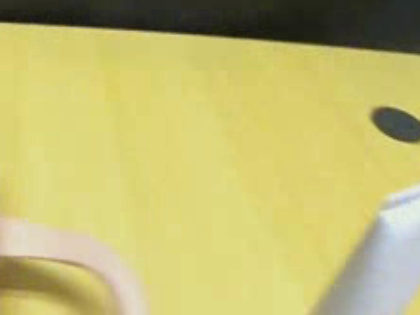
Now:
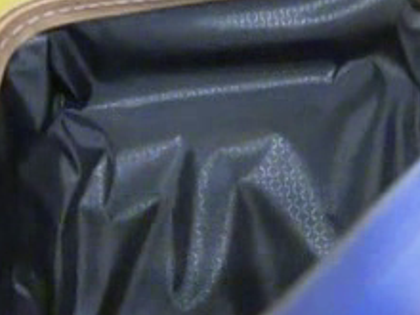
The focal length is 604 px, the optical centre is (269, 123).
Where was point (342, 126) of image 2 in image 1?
out of view
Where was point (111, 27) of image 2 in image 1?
out of view
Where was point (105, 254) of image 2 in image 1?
out of view
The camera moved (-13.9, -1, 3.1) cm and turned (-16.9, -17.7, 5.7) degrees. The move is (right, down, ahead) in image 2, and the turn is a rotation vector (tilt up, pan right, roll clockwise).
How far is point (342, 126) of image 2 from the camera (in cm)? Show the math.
In image 1: out of view, so can't triangulate
Depth by eye ≈ 27.4 cm
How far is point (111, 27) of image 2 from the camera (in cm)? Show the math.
In image 1: out of view, so can't triangulate
Depth by eye ≈ 25.4 cm
